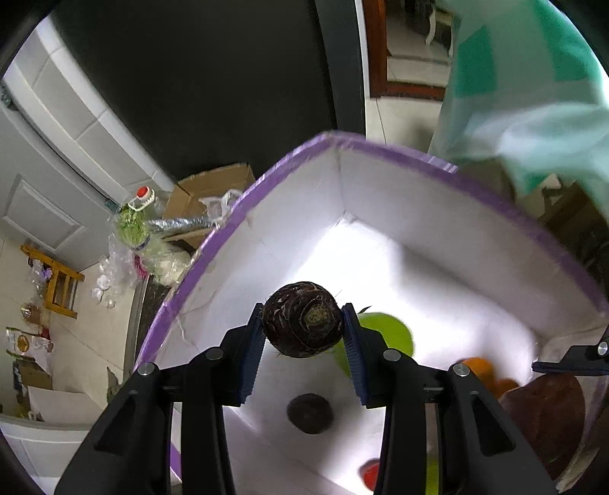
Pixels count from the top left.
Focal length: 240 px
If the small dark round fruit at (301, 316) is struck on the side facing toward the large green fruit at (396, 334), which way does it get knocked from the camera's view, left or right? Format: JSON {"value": "left"}
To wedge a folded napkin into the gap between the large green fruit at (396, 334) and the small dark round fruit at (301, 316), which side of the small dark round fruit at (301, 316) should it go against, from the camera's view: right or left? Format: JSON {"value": "right"}
